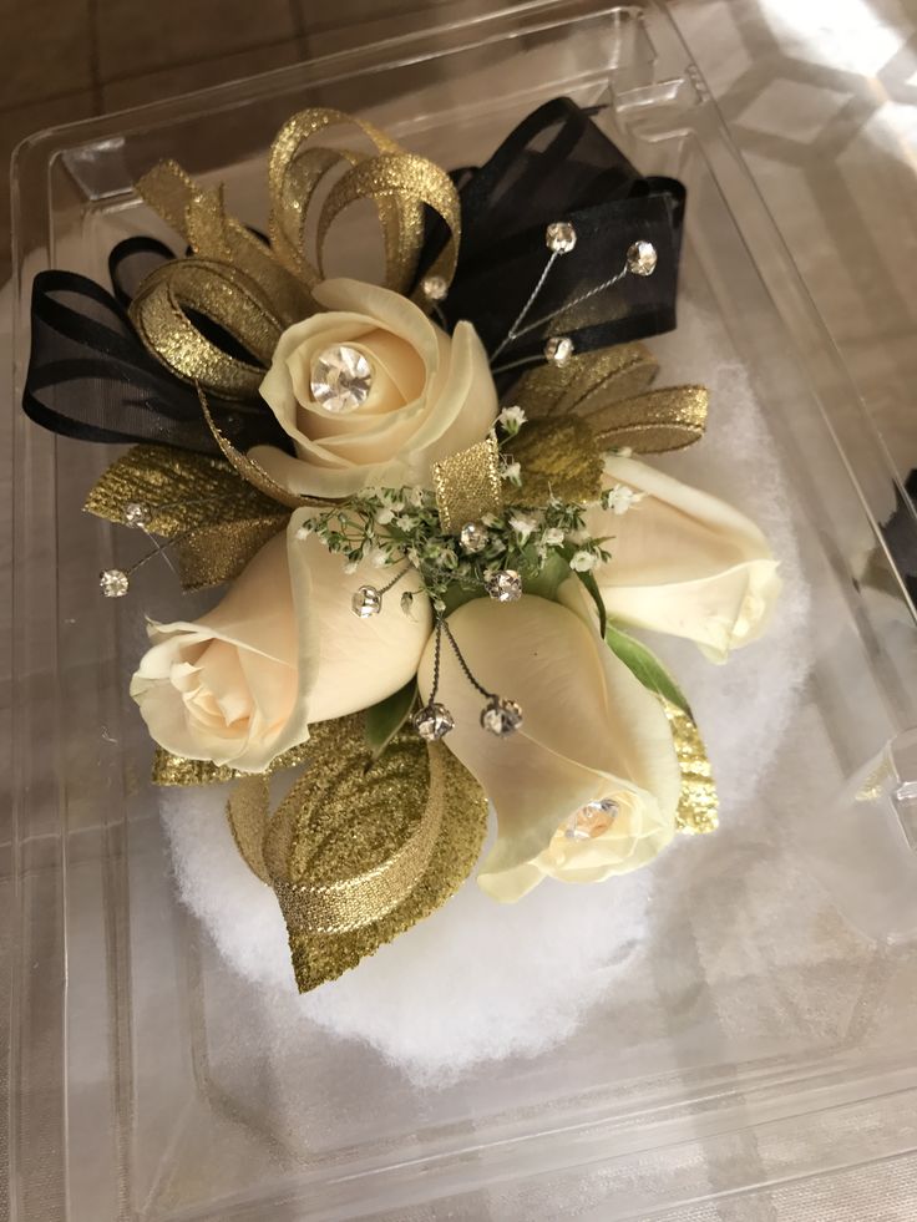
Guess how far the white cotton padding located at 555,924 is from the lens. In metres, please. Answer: Approximately 0.268 metres.
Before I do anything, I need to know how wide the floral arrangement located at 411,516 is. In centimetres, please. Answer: I'd estimate 10.1 centimetres.
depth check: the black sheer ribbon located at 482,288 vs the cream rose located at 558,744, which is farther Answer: The black sheer ribbon.
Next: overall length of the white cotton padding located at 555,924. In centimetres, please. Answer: Around 13.3 centimetres long.
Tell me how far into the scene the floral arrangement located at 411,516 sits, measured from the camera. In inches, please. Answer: 9.2 inches, roughly.
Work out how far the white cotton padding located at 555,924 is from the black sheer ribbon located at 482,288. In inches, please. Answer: About 4.4 inches apart.
